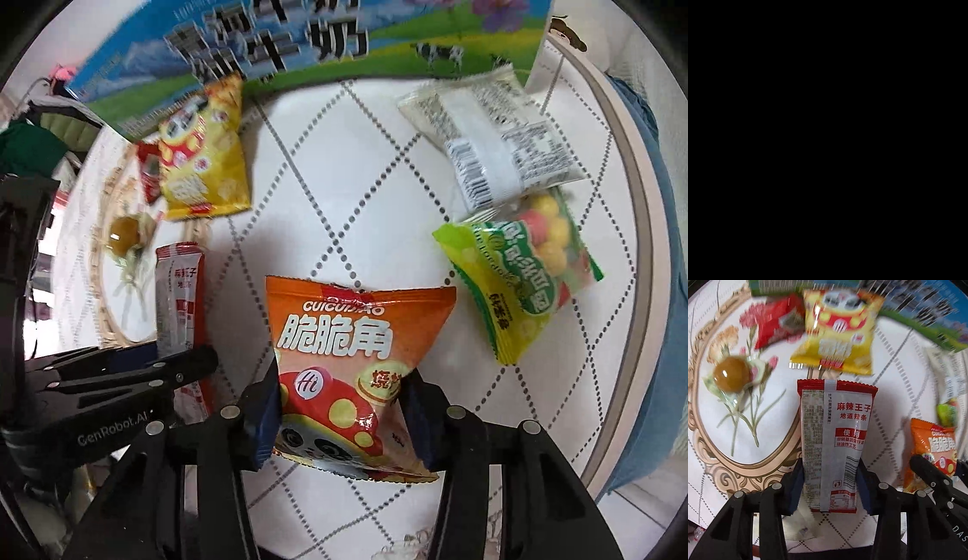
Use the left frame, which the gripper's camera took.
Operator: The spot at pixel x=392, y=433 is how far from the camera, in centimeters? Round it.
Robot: 9 centimeters.
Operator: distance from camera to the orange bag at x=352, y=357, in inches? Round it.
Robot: 4 inches.
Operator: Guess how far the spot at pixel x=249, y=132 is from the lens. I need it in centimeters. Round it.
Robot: 14 centimeters.
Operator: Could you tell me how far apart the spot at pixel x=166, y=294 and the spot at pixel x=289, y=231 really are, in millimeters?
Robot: 79 millimeters.
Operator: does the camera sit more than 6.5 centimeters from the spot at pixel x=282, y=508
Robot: Yes.
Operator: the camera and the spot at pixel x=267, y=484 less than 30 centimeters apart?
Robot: Yes.
